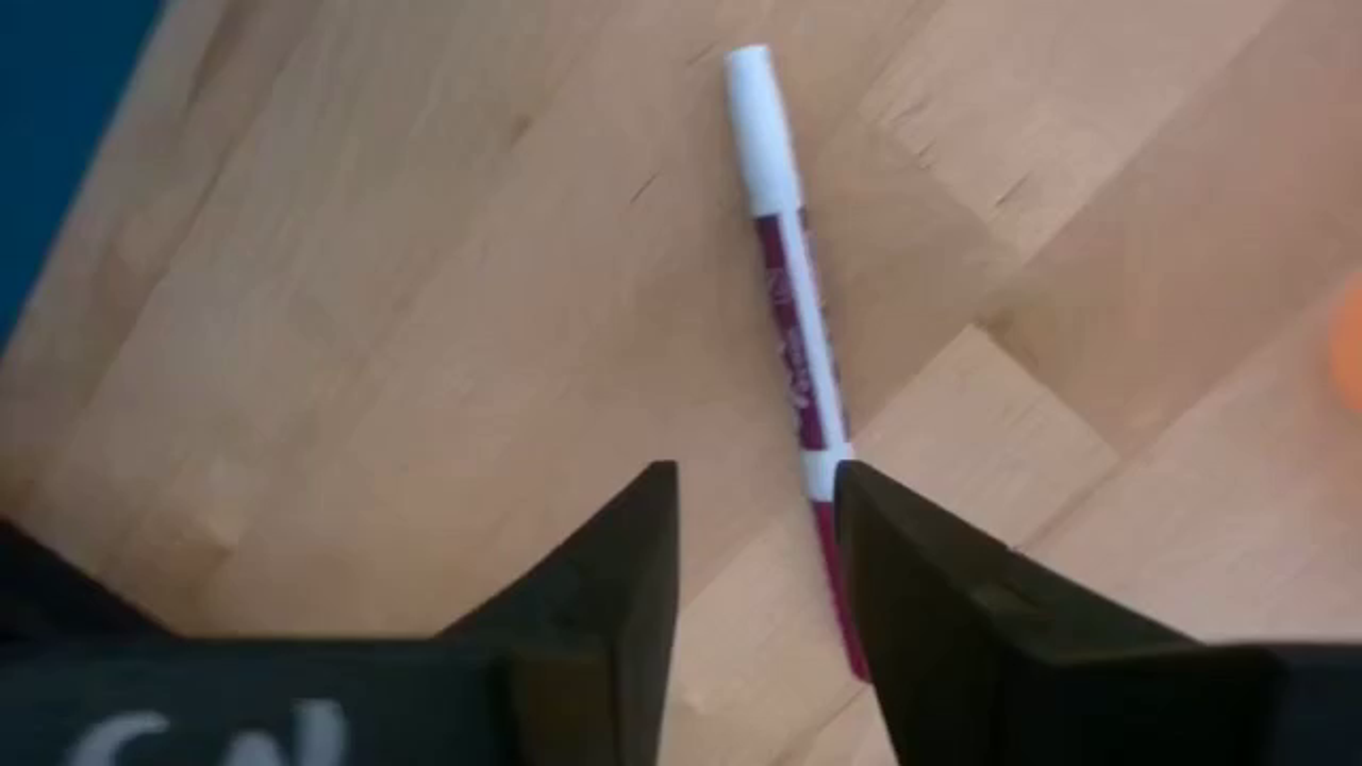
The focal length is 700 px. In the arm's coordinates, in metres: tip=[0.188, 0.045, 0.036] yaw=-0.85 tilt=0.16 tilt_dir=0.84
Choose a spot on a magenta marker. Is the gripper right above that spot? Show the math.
Magenta marker: pixel (788, 341)
Going straight down, the gripper lands at: (735, 422)
Error right in the picture: about 0.010 m
Error up in the picture: about 0.019 m
Picture right, in the arm's axes = (cos(yaw), sin(yaw)) = (cos(-0.85), sin(-0.85)) = (0.660, -0.751)
Picture up, in the arm's axes = (-sin(yaw), cos(yaw)) = (0.751, 0.660)
Move = error right * picture right + error up * picture up = 0.010 * (0.660, -0.751) + 0.019 * (0.751, 0.660) = (0.021, 0.005) m
Goal = tip + move = (0.188, 0.045) + (0.021, 0.005) = (0.209, 0.050) m
Length of the move = sqrt(0.021^2 + 0.005^2) = 0.022 m
Lined up (within 0.02 m)? 0.022 >= 0.02, so no
